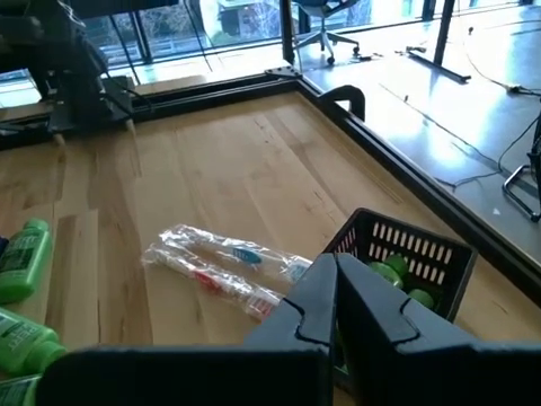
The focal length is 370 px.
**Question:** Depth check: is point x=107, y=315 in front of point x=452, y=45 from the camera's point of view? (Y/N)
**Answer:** Y

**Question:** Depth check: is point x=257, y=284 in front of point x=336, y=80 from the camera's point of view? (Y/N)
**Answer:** Y

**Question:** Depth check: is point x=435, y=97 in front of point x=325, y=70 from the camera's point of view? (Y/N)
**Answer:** Y

